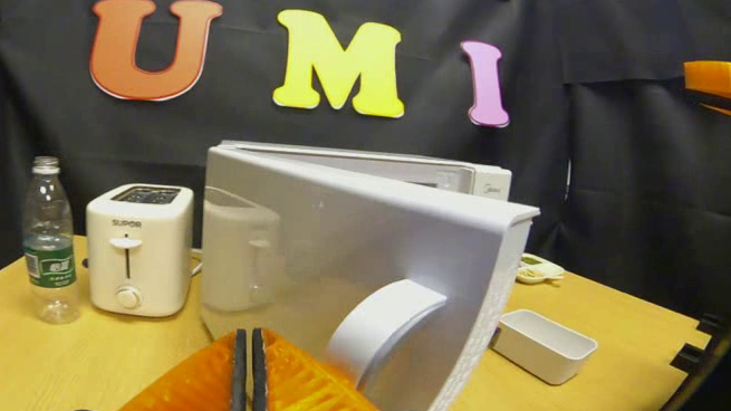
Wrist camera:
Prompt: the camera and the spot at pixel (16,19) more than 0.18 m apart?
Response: yes

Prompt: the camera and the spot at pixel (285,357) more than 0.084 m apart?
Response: yes

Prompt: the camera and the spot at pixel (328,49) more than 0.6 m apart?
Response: yes

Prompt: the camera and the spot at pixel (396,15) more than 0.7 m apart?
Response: yes

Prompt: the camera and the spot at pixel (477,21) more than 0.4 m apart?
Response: yes

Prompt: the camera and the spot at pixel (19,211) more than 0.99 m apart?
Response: no

